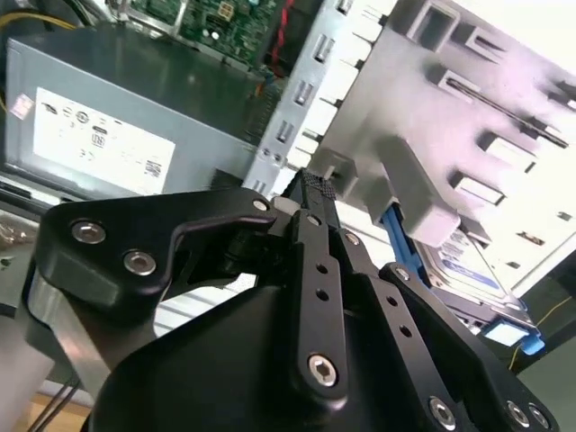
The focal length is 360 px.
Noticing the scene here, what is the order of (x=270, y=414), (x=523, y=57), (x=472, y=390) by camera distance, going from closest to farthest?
(x=270, y=414), (x=472, y=390), (x=523, y=57)

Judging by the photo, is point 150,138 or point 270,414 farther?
point 150,138

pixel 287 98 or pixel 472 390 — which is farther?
pixel 287 98

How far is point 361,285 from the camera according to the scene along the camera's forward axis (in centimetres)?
10.4

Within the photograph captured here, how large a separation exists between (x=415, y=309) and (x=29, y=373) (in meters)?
0.45

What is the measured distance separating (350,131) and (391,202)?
8.0cm

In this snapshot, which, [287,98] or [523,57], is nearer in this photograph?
[287,98]

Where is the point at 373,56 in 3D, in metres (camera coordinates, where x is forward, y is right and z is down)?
(0.314, 0.076, -0.139)

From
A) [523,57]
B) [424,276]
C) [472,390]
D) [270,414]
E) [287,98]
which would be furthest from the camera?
[523,57]

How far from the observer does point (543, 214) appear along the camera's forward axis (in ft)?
1.32

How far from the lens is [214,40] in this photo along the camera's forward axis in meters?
0.30

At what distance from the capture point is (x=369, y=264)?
121mm

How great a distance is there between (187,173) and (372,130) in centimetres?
20.5

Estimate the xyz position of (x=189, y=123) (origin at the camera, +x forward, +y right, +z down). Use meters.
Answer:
(0.200, -0.055, -0.050)

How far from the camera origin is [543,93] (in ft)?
1.06

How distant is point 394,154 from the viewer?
339 millimetres

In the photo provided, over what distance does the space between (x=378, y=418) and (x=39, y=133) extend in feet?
0.75

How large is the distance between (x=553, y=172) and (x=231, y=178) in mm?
355

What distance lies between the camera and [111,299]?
0.07m

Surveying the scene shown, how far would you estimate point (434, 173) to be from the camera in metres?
0.37

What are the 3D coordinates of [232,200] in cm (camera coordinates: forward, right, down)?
(11.2, -1.7, -0.4)

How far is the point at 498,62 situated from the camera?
299 mm

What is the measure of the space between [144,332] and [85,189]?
0.605ft
